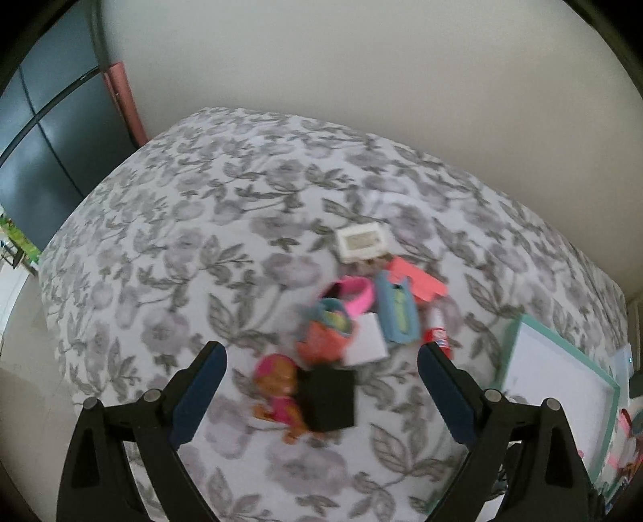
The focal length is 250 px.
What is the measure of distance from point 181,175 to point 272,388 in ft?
1.36

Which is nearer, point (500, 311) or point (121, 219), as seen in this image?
point (500, 311)

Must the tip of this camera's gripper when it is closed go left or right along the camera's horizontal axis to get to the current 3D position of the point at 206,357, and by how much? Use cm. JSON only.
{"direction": "left", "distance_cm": 4.8}

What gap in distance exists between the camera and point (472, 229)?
0.29m

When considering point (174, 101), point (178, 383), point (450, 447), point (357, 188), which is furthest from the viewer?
point (174, 101)

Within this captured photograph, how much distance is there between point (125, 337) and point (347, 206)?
13.33 inches

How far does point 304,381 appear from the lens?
0.602 feet

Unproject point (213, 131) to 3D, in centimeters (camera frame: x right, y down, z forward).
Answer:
(-25.5, -34.7, 47.7)

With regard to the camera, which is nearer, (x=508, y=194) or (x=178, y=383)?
(x=178, y=383)

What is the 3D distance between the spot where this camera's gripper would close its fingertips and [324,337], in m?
0.05

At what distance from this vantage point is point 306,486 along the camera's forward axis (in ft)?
0.53

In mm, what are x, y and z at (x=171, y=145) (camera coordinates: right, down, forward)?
(-368, -324, 469)

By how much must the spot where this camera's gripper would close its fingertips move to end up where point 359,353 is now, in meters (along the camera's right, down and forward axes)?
(0.034, 0.030, 0.069)

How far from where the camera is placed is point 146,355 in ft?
0.73

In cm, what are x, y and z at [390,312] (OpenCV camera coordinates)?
(6.3, 3.3, 21.6)

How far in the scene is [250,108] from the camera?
21.50 inches

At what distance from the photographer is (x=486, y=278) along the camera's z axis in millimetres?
255

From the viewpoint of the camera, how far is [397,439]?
0.589ft

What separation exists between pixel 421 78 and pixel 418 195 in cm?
23.4

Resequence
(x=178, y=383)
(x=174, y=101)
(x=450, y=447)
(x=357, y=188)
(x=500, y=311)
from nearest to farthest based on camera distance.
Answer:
(x=178, y=383), (x=450, y=447), (x=500, y=311), (x=357, y=188), (x=174, y=101)

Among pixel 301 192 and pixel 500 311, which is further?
pixel 301 192

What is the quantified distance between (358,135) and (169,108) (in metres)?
0.89

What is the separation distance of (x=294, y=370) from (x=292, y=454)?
3.33 inches

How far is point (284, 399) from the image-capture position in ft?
0.58

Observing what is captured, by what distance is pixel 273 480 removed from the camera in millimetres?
163

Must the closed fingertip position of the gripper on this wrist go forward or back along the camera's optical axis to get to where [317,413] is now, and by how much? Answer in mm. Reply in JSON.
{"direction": "forward", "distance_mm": 34}

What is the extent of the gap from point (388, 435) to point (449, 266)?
7.83 inches
